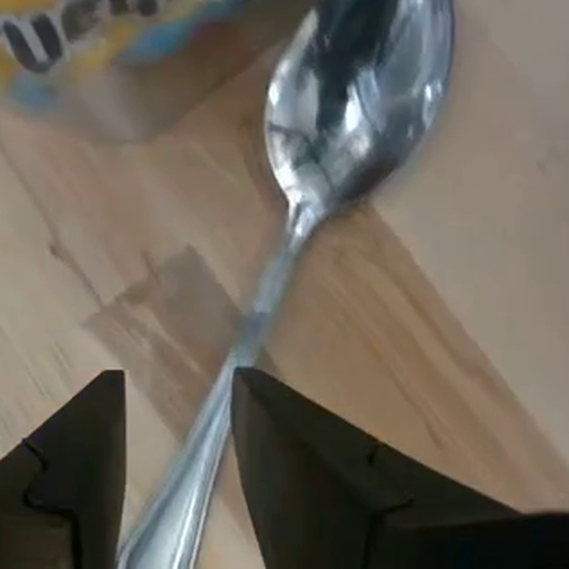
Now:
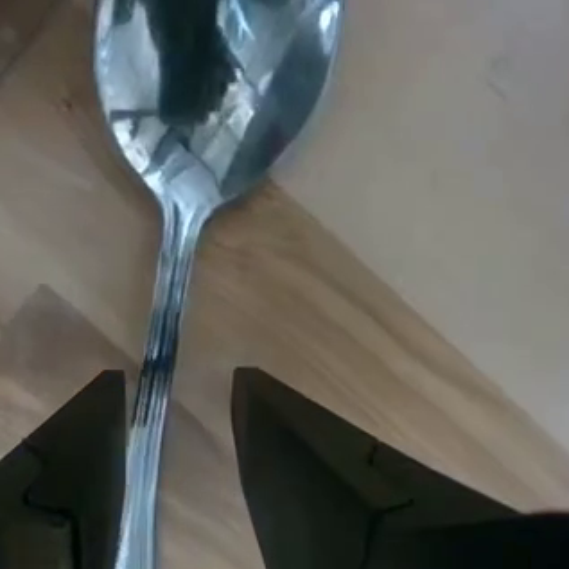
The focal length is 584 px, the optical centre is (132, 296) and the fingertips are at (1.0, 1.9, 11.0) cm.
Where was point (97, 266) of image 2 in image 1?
[231, 239]
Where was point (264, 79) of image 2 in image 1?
[382, 124]
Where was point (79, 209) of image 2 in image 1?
[228, 196]
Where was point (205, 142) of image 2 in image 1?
[331, 160]
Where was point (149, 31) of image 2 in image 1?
[313, 79]
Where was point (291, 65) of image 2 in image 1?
[402, 118]
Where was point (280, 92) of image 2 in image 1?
[391, 135]
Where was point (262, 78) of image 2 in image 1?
[381, 122]
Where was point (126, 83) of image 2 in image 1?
[287, 109]
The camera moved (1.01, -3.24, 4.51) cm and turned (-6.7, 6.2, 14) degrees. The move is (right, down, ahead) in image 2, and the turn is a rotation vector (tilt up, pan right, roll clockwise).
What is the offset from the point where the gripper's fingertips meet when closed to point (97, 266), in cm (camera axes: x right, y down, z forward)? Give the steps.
Same point in image 1: (231, 239)
Lens distortion: small
With the camera's turn undone = (231, 239) rotated by (6.7, -6.2, -14) degrees = (144, 156)
Shift in y = 156 - 266 = -110 px
Pixels from centre = 156 - 296 = -140 px
Depth = (focal length * move down - pixels from centre * move ahead) / shift = (584 * (-3.24) - (-140) * 4.51) / (-110) = (-1892.16 - (-631.4)) / (-110) = -1260.76 / (-110) = 11.5 cm
Right of the camera = (x - centre x) * depth / focal length = (97 - 132) * 11.5 / 584 = -0.7 cm
Down from the camera = (y - centre y) * depth / focal length = (266 - 296) * 11.5 / 584 = -0.6 cm
From the fingertips = (right, down, depth) - fingertips = (-0.7, -0.6, 11.5) - (1.0, 1.9, 11.0) = (-1.7, -2.5, 0.5) cm
Between the fingers? no
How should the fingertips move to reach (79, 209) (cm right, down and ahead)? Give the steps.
Same point in image 1: (228, 196)
Lens distortion: small
With the camera's turn undone = (228, 196) rotated by (6.7, -6.2, -14) degrees = (131, 113)
Shift in y = 113 - 209 = -96 px
Pixels from centre = 113 - 296 = -183 px
Depth = (focal length * move down - pixels from centre * move ahead) / shift = (584 * (-3.24) - (-183) * 4.51) / (-96) = (-1892.16 - (-825.33)) / (-96) = -1066.83 / (-96) = 11.1 cm
Right of the camera = (x - centre x) * depth / focal length = (79 - 132) * 11.1 / 584 = -1.0 cm
Down from the camera = (y - centre y) * depth / focal length = (209 - 296) * 11.1 / 584 = -1.7 cm
From the fingertips = (right, down, depth) - fingertips = (-1.0, -1.7, 11.1) - (1.0, 1.9, 11.0) = (-2.0, -3.6, 0.1) cm
Between the fingers? no
